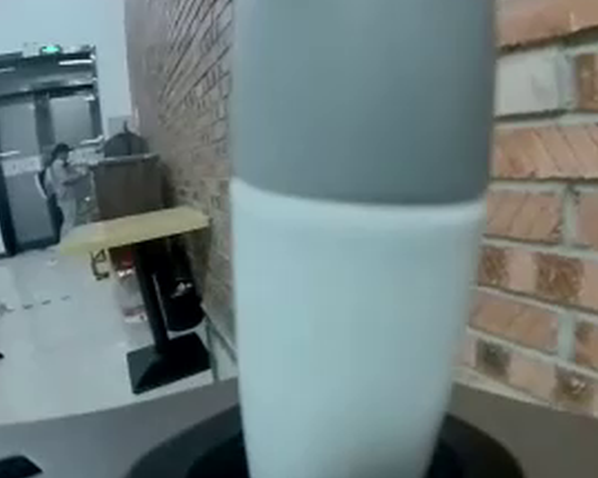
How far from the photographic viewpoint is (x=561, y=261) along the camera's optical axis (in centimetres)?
25.5

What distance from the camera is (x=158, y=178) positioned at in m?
1.99

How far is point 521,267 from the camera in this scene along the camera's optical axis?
29.3 cm

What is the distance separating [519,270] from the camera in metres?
0.30

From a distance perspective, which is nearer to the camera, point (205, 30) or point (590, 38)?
point (590, 38)

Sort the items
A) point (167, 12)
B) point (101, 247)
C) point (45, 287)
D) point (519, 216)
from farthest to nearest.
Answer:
point (45, 287)
point (167, 12)
point (101, 247)
point (519, 216)

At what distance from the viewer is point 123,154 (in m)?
3.14

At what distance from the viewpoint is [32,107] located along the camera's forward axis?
14.642 feet

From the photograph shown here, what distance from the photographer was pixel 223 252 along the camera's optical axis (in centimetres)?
128.6

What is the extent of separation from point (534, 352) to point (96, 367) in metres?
1.95

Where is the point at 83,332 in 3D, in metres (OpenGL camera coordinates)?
(-1.409, -0.634, -2.029)

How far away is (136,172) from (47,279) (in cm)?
232.9

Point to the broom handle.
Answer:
(354, 207)

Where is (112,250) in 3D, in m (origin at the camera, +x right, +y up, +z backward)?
(-1.100, -0.085, -1.885)

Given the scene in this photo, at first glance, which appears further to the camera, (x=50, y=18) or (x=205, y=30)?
(x=50, y=18)

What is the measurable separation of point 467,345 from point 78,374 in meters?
1.89

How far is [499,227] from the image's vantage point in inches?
12.02

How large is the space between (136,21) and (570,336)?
3.98 metres
